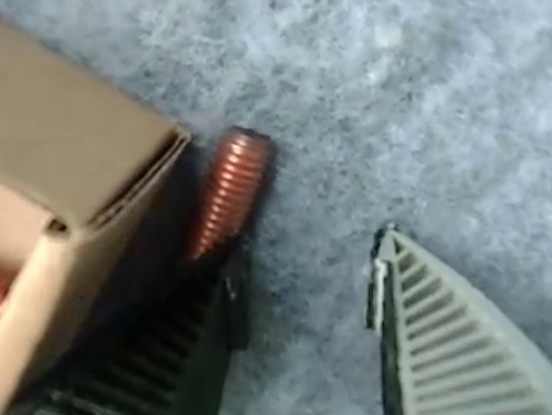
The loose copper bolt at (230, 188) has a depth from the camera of 0.120 metres.
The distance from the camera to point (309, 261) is 0.129 metres.
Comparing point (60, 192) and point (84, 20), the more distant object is point (84, 20).
